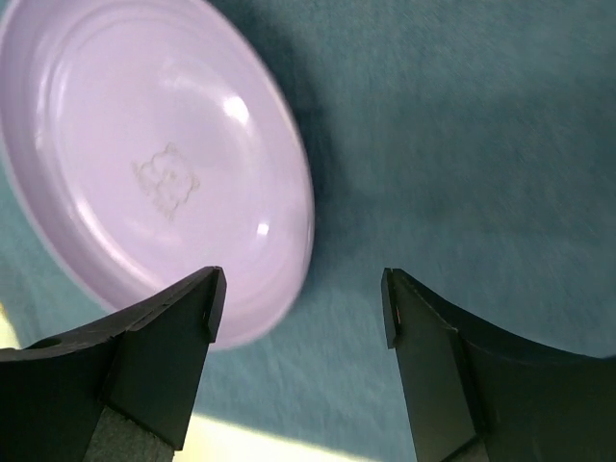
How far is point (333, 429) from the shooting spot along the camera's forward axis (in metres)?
0.244

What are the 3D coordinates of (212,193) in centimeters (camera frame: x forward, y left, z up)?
(20.4, 5.6, 1.9)

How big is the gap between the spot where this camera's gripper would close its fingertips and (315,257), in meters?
0.048

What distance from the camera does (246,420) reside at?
0.899 feet

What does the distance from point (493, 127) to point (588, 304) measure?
8.5cm

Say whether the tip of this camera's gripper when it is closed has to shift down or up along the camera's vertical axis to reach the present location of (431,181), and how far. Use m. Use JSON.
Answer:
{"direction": "up", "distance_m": 0.039}

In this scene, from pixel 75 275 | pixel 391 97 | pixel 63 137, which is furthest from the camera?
pixel 75 275

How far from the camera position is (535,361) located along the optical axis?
0.198 ft

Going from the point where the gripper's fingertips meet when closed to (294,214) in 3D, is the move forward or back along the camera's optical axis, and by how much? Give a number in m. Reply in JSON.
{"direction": "forward", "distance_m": 0.031}

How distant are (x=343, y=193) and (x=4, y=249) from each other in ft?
0.998

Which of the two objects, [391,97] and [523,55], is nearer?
[523,55]

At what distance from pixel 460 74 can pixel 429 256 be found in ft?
0.257

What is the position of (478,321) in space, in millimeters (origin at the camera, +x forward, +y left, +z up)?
(92, -40, -23)

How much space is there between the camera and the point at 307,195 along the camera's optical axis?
15.9 centimetres

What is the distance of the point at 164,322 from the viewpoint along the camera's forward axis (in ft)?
0.324

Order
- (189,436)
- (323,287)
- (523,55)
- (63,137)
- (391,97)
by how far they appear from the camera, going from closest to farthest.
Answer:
(523,55) < (391,97) < (323,287) < (63,137) < (189,436)

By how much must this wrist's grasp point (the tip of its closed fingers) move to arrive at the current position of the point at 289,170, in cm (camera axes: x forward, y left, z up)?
(2.3, 0.7, 4.5)

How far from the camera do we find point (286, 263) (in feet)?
0.633

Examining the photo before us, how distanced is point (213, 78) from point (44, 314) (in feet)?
0.911

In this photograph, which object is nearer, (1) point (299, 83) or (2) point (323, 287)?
(1) point (299, 83)

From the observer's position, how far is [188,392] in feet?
0.384

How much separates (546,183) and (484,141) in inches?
1.13

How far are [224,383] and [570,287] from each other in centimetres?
22.0

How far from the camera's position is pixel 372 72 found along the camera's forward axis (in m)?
0.153

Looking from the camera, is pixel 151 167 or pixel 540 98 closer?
pixel 540 98

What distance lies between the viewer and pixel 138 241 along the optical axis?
0.239 m

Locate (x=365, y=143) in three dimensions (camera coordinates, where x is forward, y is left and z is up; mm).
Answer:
(165, -21, 37)
